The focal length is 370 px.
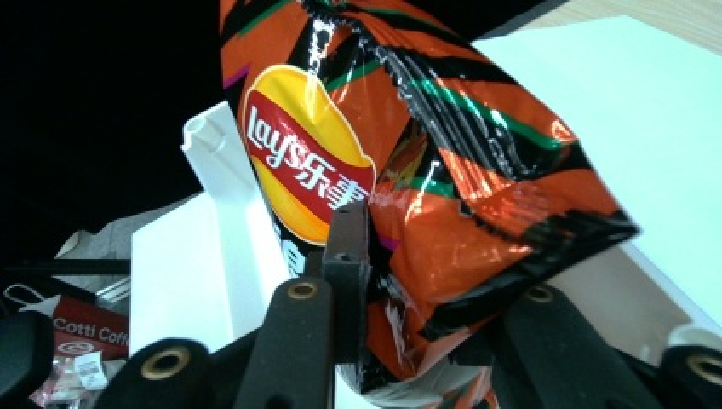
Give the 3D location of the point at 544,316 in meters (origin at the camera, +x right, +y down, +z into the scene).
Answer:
(0.032, 0.020, 0.065)

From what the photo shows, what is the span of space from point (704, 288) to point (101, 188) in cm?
128.7

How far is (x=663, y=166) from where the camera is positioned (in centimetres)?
24.0

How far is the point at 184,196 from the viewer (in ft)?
3.845

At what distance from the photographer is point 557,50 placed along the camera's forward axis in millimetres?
327

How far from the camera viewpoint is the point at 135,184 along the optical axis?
108.9 cm

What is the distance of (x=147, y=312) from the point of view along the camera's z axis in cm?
31.0

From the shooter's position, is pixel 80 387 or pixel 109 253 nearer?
pixel 80 387

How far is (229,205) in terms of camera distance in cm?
32.2

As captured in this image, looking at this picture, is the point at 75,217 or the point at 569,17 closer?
the point at 569,17

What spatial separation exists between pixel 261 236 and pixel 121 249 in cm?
128.5

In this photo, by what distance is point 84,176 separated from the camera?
3.370ft

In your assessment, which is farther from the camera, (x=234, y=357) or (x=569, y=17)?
(x=569, y=17)

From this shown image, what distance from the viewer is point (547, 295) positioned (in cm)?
7.0

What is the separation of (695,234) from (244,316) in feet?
0.929

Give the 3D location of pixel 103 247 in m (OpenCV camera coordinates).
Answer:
(-0.946, 0.161, 1.351)

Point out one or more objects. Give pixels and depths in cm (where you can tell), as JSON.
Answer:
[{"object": "small red packet", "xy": [80, 333], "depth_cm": 96.4}, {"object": "chip bag", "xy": [443, 171]}]

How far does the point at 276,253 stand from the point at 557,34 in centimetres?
31.9
